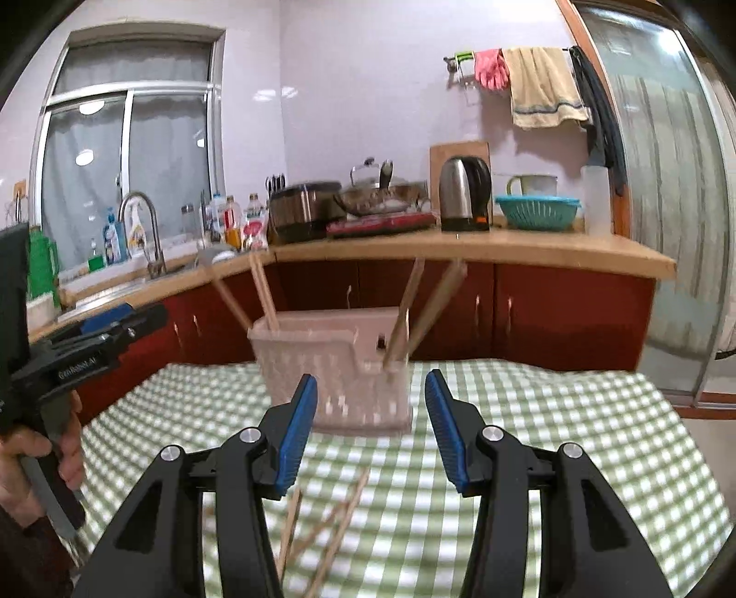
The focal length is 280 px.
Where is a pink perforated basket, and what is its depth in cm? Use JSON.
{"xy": [364, 397], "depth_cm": 30.4}
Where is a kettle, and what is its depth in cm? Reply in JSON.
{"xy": [466, 175], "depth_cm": 69.3}
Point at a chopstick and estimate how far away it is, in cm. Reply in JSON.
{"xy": [456, 273], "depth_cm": 20.8}
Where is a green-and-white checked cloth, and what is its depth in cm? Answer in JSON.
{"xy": [407, 540], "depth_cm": 18.6}
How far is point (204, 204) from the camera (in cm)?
109.9
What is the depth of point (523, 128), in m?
0.76
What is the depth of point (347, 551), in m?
0.18
